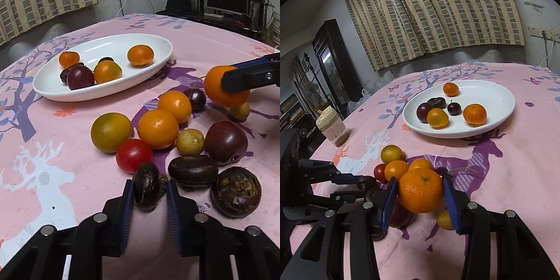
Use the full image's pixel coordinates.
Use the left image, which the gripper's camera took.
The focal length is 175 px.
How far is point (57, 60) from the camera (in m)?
0.308
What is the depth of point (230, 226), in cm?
11.3
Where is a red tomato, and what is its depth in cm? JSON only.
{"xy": [133, 154], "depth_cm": 14.1}
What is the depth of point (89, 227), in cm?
7.0
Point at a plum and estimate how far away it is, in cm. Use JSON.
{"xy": [225, 142], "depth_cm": 13.1}
